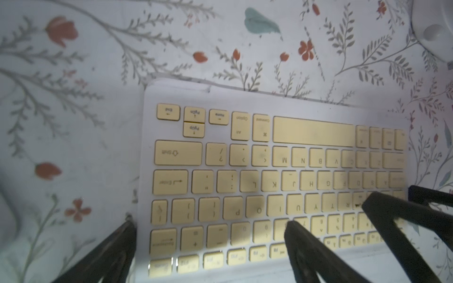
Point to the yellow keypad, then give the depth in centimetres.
<269, 176>, 10.6 cm
